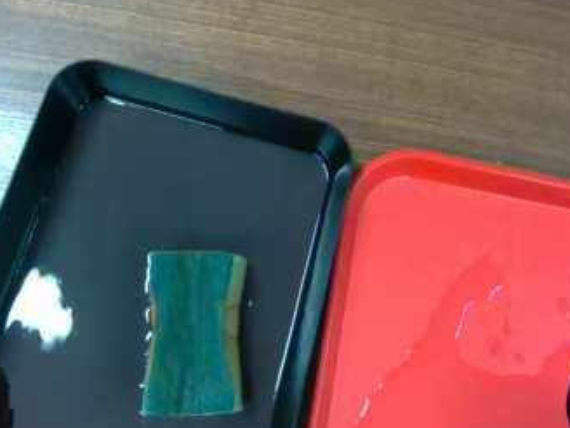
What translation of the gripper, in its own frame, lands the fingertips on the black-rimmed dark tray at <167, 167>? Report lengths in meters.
The hand-frame displacement from the fingertips to the black-rimmed dark tray at <167, 167> is 0.080 meters left, 0.082 meters down and 0.263 meters forward.
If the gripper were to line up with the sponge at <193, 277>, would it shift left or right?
Left, no doubt.
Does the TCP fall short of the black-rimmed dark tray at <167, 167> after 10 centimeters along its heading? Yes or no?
Yes
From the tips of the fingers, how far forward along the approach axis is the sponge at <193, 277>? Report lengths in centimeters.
Looks like 19.6 centimeters.
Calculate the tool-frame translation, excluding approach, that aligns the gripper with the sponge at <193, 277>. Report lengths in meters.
The alignment correction needed for the sponge at <193, 277> in gripper coordinates is 0.055 meters left and 0.120 meters down.
